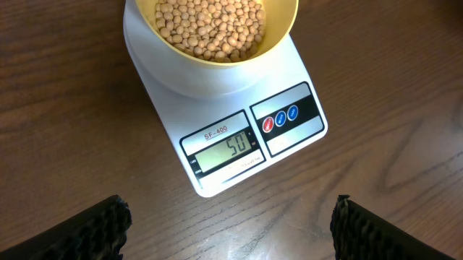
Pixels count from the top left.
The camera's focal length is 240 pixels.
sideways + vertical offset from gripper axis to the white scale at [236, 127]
0.003 metres right, then 0.024 metres down
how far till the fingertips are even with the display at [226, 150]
0.121 metres
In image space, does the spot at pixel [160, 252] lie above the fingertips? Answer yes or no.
No
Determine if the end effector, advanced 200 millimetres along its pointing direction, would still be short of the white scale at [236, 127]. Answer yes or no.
No
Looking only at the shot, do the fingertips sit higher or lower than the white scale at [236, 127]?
Lower
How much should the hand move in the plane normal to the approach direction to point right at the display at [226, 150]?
0.007 metres left, then 0.043 metres down
